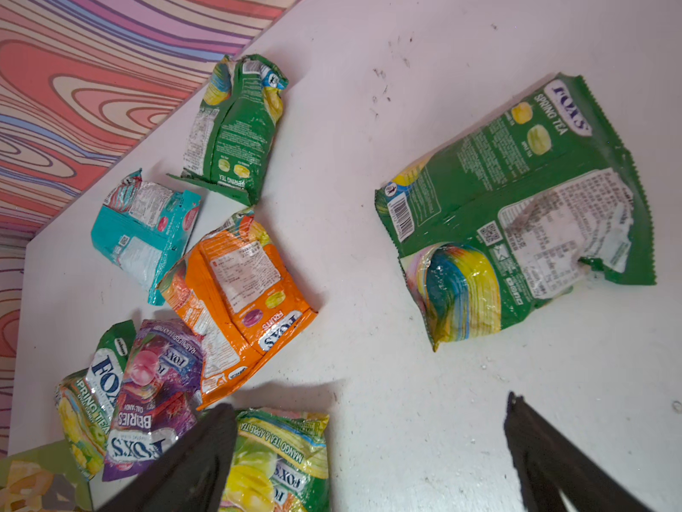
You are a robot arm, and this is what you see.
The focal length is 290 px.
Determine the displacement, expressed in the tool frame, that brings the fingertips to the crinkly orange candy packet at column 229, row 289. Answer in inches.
left 5.1 / down 2.2 / forward 6.2
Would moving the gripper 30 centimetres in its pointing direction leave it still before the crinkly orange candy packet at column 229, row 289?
No
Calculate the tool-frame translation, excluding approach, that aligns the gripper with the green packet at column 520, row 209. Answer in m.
right 0.091 / up 0.033
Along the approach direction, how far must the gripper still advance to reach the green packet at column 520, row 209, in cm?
10.5
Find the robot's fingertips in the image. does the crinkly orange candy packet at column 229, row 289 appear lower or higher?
Higher
